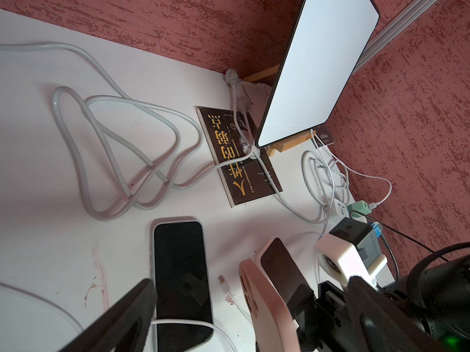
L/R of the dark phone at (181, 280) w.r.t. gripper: left
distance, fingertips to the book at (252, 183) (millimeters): 318
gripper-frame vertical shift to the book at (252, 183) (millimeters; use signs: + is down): 113
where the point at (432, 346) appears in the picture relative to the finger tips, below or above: below
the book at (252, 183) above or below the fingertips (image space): above
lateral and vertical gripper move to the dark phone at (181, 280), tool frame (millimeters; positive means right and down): [-92, 149]
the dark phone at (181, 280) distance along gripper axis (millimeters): 113
